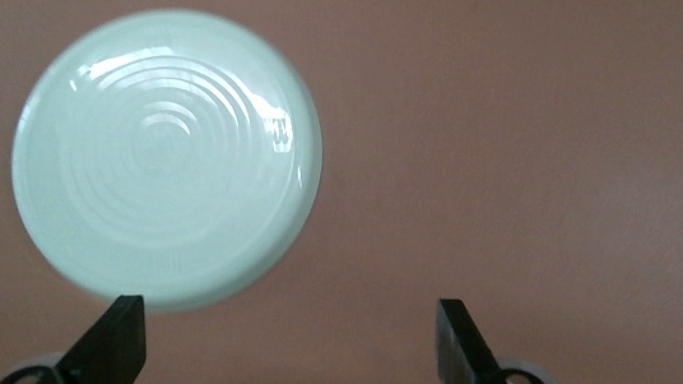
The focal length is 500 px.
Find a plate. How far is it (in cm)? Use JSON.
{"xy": [167, 144], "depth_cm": 27.9}
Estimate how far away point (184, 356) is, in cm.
26.8
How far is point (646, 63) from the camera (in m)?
0.312
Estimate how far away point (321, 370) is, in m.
0.268
